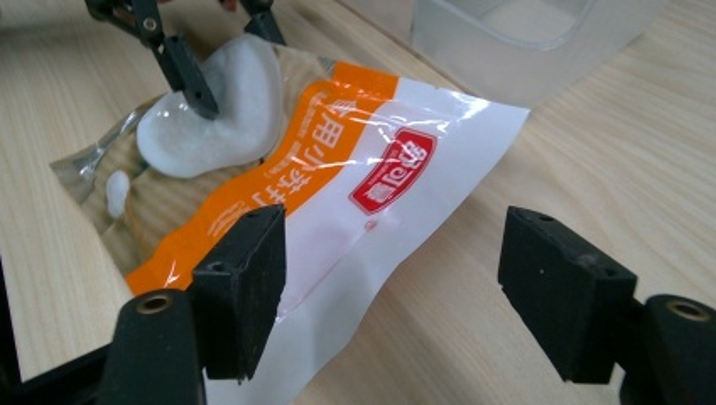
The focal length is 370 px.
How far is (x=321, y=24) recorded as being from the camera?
0.270 m

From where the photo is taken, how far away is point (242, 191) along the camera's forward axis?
0.618ft

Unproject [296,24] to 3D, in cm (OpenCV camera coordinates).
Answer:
(-4.6, -13.3, 27.4)

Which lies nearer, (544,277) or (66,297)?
(544,277)

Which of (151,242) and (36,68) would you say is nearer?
(151,242)

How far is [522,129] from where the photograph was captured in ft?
0.658

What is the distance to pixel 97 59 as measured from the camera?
10.92 inches

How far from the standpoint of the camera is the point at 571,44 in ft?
0.561

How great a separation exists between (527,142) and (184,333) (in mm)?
189

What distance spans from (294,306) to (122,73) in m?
0.230

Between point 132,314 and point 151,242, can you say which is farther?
point 151,242

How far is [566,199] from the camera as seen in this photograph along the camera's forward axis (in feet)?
0.575

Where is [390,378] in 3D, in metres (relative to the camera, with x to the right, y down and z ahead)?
(0.013, 0.069, 0.143)

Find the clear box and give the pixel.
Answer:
(524, 34)

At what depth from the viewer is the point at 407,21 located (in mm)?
215

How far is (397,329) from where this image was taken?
0.152m

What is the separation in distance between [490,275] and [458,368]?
0.137 ft

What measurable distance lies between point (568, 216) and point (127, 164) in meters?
0.235
